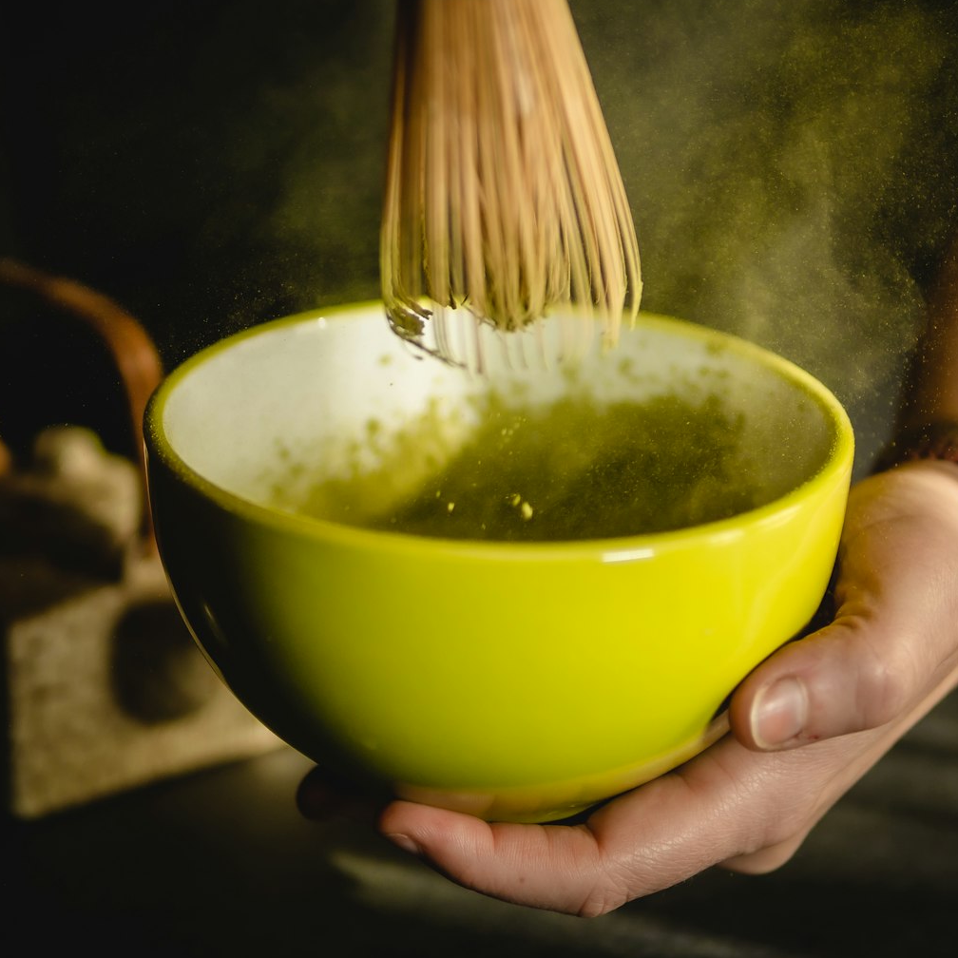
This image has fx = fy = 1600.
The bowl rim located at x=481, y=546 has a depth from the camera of 28 cm.
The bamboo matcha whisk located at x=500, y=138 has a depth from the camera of 31 cm.
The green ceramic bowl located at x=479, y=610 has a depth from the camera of 29 cm.
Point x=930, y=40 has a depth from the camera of 46 cm.
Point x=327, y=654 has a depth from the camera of 30 cm.
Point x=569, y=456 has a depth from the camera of 42 cm.
